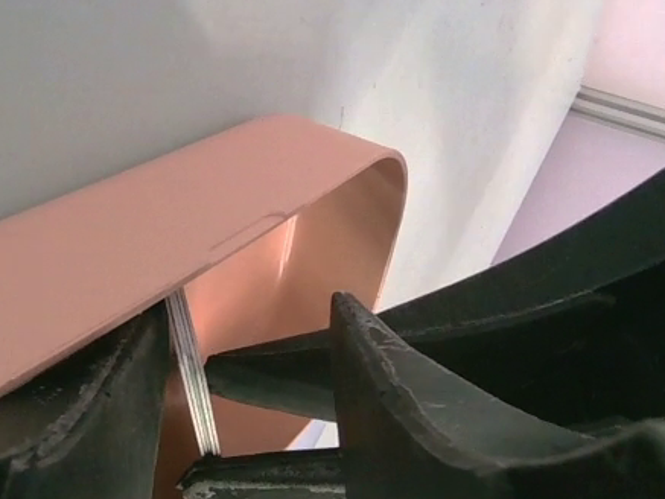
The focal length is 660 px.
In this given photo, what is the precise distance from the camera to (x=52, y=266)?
11.1cm

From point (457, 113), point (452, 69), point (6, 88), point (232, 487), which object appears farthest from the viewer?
point (457, 113)

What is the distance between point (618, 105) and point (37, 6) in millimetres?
899

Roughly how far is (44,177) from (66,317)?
0.147ft

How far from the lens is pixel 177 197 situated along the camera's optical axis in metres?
0.140

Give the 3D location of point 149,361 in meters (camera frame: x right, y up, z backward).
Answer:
(-0.033, -0.020, -0.116)

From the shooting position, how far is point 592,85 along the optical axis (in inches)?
35.02

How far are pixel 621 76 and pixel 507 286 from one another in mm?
791

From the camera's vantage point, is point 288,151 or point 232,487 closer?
point 232,487

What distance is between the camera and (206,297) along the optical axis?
205 mm

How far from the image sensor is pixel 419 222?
43.0 centimetres

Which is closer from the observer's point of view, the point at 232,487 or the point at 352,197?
the point at 232,487

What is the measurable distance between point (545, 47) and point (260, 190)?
1.592ft

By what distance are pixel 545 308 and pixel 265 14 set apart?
4.20 inches

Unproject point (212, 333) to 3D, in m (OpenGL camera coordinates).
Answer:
(-0.040, -0.028, -0.215)

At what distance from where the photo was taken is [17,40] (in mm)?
112

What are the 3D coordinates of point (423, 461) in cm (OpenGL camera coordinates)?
(0.9, -2.1, -6.8)

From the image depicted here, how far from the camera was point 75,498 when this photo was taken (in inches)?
2.73

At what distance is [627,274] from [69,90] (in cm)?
12.2

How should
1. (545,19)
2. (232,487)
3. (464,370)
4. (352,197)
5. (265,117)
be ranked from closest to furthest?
1. (232,487)
2. (464,370)
3. (265,117)
4. (352,197)
5. (545,19)

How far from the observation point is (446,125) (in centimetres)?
39.3

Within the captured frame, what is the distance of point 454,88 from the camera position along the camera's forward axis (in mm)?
374

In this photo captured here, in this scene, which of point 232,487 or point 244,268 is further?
point 244,268
